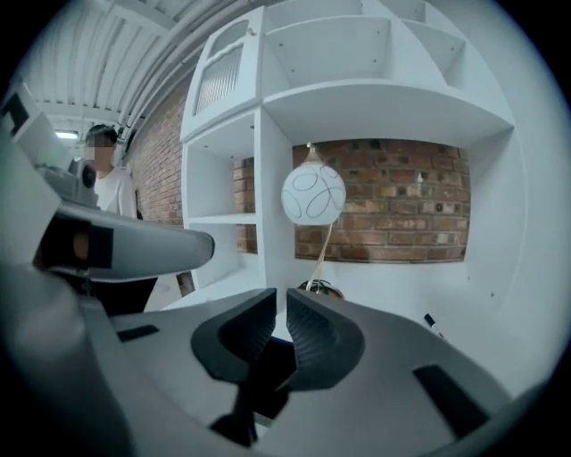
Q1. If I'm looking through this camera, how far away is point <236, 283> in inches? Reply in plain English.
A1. The camera depth at point <236, 283> is 17.7 inches.

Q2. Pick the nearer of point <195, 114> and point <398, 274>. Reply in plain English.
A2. Of point <195, 114> and point <398, 274>, nearest the camera position is point <195, 114>.

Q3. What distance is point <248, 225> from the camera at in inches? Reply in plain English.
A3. The distance between the camera and point <248, 225> comes out to 25.4 inches.

